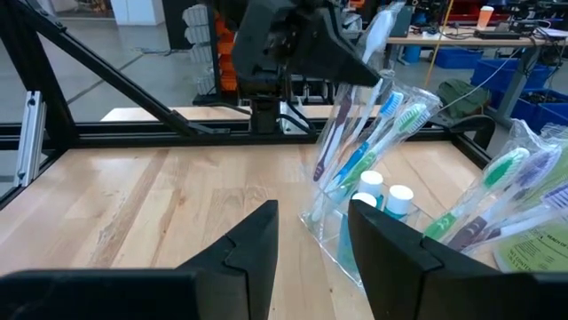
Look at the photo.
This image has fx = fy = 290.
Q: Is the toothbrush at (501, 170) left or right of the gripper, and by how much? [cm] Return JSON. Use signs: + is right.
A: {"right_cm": 12}
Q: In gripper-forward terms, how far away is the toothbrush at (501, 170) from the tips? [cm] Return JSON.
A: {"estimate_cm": 6}
